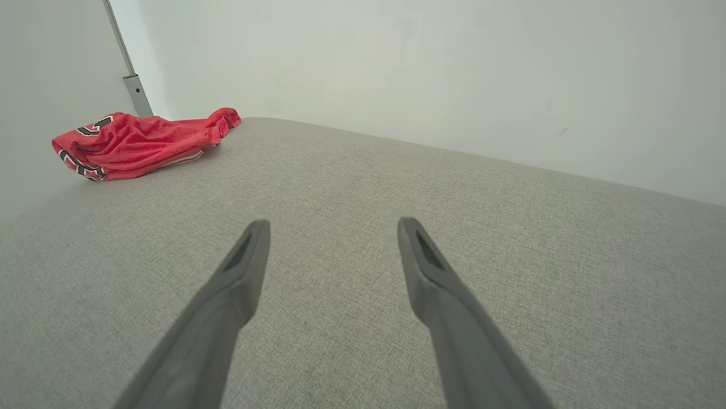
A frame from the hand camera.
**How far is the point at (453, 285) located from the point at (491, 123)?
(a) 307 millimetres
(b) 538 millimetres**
b

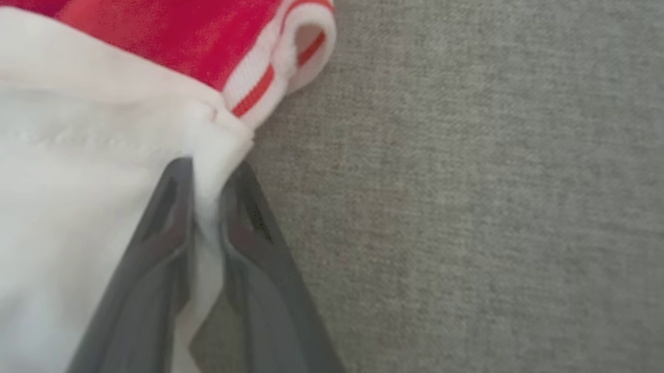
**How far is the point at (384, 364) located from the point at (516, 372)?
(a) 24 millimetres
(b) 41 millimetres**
a

